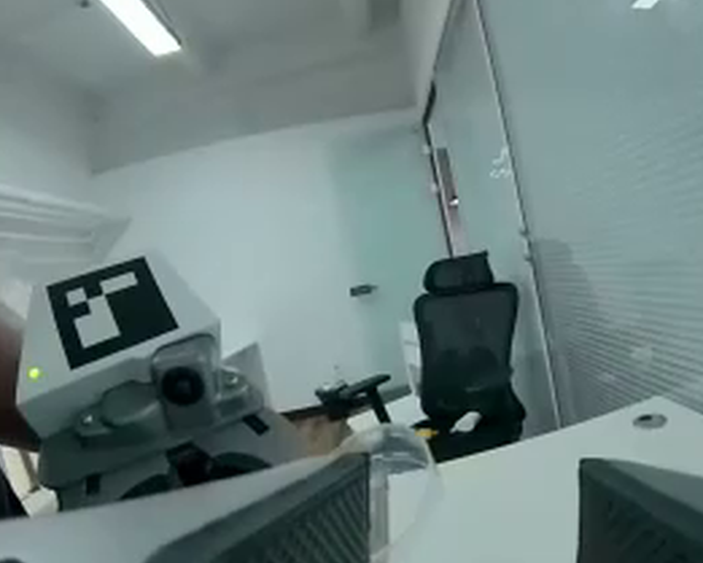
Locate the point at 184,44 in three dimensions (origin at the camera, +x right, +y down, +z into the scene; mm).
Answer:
(-1461, -1868, 3105)

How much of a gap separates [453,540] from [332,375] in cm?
289.3

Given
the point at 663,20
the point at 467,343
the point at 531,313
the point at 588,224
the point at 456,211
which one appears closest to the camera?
the point at 663,20

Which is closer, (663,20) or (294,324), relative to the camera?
(663,20)

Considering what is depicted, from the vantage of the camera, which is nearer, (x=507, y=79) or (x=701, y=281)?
(x=701, y=281)

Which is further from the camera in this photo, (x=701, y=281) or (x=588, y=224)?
(x=588, y=224)

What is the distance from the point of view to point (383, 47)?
336.4 centimetres

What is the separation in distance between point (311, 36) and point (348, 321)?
2.550 metres

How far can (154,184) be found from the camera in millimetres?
3532

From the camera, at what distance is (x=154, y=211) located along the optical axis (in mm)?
3524

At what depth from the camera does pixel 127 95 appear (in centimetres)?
359.9

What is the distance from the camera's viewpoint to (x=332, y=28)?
340.3 centimetres

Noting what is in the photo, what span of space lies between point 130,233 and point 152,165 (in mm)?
598

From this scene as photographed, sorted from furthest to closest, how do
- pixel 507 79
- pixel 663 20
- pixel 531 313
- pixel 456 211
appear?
pixel 456 211 → pixel 531 313 → pixel 507 79 → pixel 663 20

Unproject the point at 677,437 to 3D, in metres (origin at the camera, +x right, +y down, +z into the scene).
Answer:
(0.520, 0.281, 0.516)

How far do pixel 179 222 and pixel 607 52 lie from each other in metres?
3.468

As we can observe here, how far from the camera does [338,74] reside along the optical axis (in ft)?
11.141

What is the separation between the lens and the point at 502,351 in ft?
4.864

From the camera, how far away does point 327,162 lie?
3.379 metres

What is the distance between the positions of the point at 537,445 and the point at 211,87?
12.551ft

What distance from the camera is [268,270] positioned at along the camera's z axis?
341.1cm

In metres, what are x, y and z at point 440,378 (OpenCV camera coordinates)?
(0.362, 0.417, 1.689)

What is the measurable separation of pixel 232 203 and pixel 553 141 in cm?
292.4
